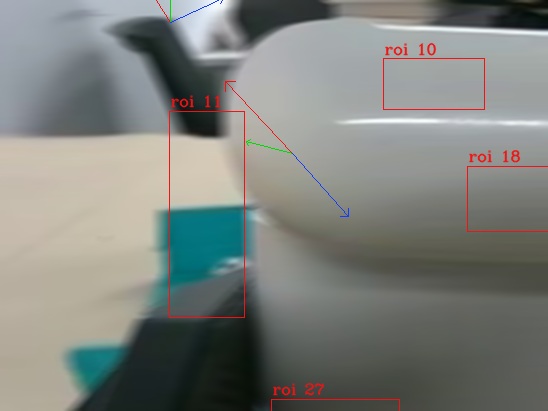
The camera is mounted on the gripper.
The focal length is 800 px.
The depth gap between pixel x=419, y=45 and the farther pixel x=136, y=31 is ninety-nine centimetres.
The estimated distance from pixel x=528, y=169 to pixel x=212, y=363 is three centimetres.
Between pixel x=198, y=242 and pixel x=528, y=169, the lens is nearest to pixel x=528, y=169.
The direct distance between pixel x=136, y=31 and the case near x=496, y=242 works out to one hundred four centimetres.
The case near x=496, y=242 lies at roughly seven centimetres from the camera.
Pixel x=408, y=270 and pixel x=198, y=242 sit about thirty-four centimetres from each other.
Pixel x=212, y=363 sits eight centimetres from the camera.
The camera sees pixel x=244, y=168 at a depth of eight centimetres.
